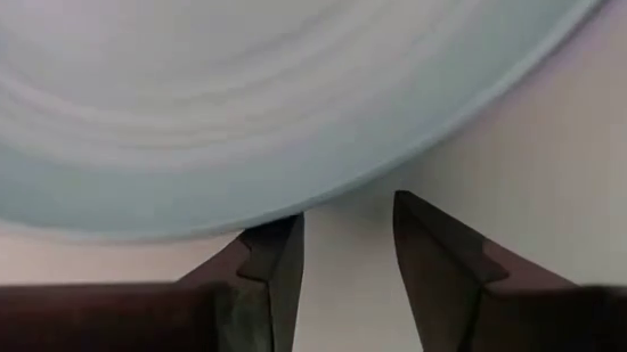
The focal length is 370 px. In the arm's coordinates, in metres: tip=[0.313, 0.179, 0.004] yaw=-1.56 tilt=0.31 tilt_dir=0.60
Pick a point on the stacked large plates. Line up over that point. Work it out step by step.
Stacked large plates: pixel (294, 206)
Where the gripper would land: (358, 199)
Gap right in the picture ≈ -0.013 m
Gap up in the picture ≈ 0.006 m
Picture right, in the arm's axes = (cos(yaw), sin(yaw)) = (cos(-1.56), sin(-1.56)) = (0.011, -1.000)
Picture up, in the arm's axes = (-sin(yaw), cos(yaw)) = (1.000, 0.011)
Move = gap right × picture right + gap up × picture up = -0.013 × (0.011, -1.000) + 0.006 × (1.000, 0.011) = (0.006, 0.013) m
Target = tip + move = (0.313, 0.179) + (0.006, 0.013) = (0.319, 0.192) m
Length of the move = √(0.006² + 0.013²) = 0.014 m
Lined up to begin with (within 0.02 m)? 0.014 < 0.02, so yes
